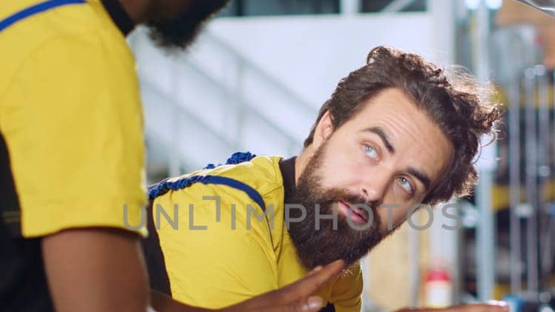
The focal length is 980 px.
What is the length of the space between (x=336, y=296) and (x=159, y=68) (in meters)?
6.17

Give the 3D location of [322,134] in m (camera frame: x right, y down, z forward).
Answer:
(0.09, -0.04, 1.99)

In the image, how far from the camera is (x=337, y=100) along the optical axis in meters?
2.02

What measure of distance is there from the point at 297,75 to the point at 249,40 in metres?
0.49

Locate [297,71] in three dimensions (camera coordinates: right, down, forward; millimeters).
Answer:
(159, -685, 7974)

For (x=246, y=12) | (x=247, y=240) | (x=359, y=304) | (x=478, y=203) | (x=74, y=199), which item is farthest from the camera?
(x=246, y=12)

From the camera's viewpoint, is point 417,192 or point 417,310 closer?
point 417,310

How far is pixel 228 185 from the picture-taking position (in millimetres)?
1831

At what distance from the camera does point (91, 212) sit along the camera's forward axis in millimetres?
935

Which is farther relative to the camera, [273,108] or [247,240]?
[273,108]

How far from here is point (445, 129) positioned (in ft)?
6.33

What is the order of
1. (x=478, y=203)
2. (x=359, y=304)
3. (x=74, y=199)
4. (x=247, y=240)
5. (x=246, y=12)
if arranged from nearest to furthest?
(x=74, y=199)
(x=247, y=240)
(x=359, y=304)
(x=478, y=203)
(x=246, y=12)

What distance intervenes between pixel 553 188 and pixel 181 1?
8243mm

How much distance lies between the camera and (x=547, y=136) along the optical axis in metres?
8.25

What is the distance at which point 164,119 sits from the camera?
7.61m

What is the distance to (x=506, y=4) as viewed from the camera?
8.63 meters

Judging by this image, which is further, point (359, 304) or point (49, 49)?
point (359, 304)

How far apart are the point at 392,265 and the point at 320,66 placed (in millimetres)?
1700

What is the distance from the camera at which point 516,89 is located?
8.04 metres

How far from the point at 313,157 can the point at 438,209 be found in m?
5.73

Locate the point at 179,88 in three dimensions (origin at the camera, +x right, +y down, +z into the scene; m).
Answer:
(-0.80, -0.55, 8.04)

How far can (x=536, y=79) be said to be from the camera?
8314mm

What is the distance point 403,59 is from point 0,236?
116cm
